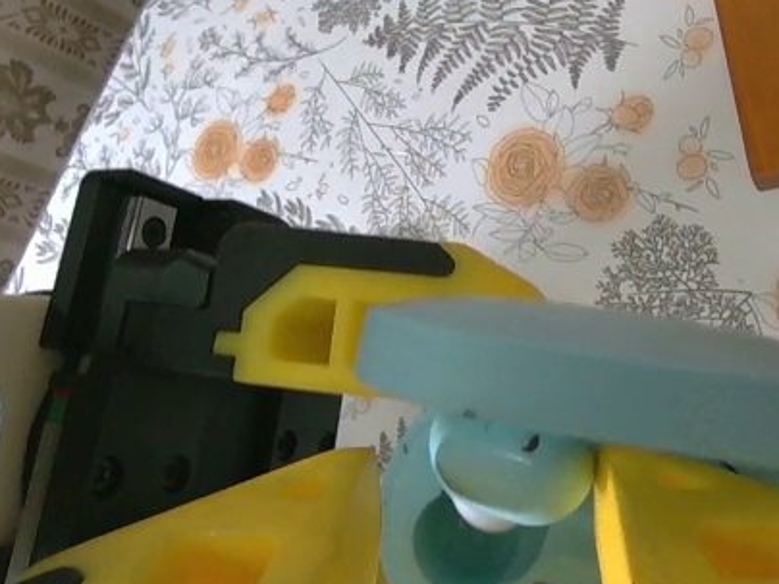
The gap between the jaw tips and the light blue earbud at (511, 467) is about 6 millimeters.
